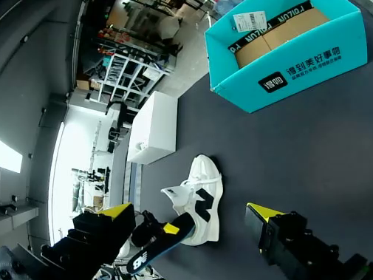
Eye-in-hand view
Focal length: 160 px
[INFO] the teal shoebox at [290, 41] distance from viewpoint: 18.3 centimeters
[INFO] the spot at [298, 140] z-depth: 28.6 centimeters
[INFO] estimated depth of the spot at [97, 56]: 265.3 centimeters
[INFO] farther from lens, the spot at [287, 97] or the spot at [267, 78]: The spot at [287, 97]
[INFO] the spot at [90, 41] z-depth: 240.9 centimeters
